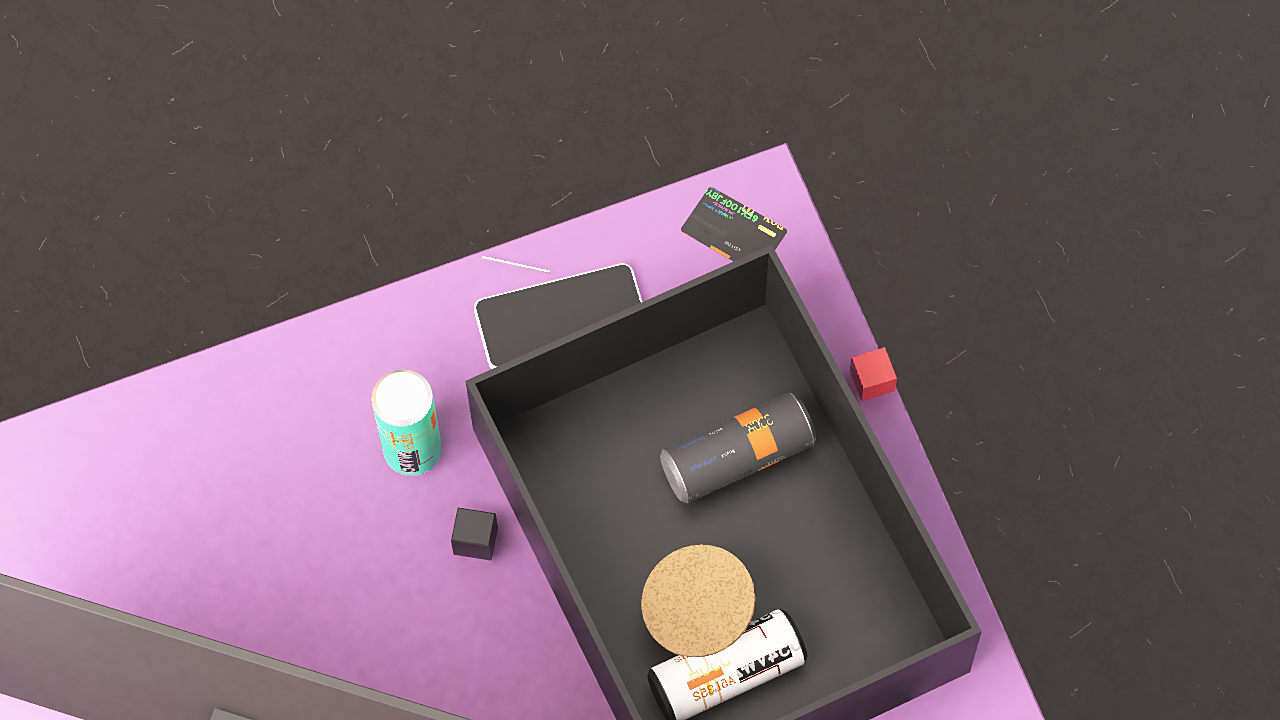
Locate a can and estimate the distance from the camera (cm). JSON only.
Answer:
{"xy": [728, 668], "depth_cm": 290.0}

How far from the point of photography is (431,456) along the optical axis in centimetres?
300.1

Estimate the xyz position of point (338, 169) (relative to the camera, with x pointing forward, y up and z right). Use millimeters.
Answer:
(4146, 236, -374)

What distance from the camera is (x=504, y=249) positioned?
311.2 centimetres

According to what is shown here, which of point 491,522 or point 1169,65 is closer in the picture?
point 491,522

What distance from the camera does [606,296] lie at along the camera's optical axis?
3.08 meters

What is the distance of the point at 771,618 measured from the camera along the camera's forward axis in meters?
2.92

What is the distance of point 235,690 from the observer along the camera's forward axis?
2.59m

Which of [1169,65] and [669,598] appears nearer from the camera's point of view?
[669,598]

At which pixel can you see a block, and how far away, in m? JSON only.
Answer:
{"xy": [474, 534], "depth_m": 2.963}

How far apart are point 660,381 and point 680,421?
4.3 centimetres

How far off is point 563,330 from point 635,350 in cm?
7.7

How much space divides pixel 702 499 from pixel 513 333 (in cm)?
23.6

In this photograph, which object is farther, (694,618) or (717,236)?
(717,236)

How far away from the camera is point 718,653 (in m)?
2.90

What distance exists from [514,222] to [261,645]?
1236 millimetres

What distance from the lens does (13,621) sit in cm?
261.3

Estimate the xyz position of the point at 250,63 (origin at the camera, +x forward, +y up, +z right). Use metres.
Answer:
(4.202, 0.372, -0.489)

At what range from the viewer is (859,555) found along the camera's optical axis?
2992 mm
